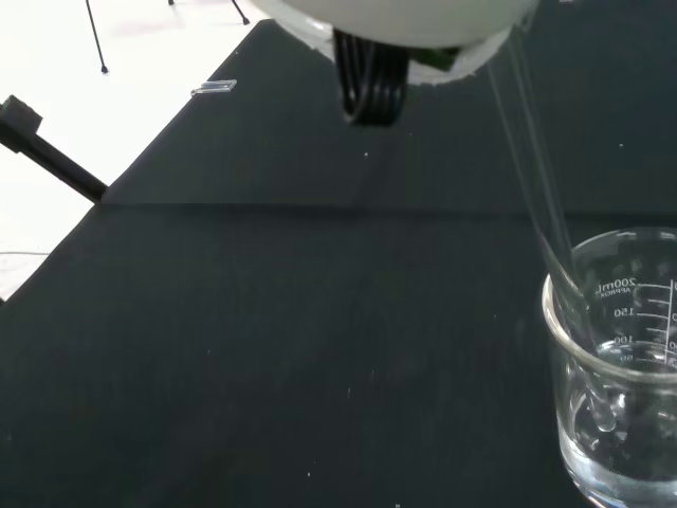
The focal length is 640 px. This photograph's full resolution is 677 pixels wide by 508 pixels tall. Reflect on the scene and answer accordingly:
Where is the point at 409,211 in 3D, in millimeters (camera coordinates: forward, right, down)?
(433, 46, -30)

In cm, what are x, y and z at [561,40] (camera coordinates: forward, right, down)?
(54.4, 18.3, -17.9)

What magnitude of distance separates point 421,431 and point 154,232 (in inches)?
10.89

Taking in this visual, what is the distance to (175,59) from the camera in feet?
8.920

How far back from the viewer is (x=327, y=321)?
0.378 meters

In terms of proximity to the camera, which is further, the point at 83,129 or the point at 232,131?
the point at 83,129

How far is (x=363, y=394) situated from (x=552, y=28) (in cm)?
39.3

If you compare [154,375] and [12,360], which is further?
[12,360]

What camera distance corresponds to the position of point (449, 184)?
1.452 feet

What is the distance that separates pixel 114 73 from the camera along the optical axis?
278.5cm

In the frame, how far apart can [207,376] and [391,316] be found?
0.111 m

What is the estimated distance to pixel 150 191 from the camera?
541 millimetres

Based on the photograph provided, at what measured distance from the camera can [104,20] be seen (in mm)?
3334

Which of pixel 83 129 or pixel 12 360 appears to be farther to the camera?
pixel 83 129

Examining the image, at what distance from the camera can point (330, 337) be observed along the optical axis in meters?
0.369

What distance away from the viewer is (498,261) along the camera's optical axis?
37.8cm

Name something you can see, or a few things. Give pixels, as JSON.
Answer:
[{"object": "glass rod", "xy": [550, 227]}]

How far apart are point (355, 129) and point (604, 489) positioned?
34.9cm
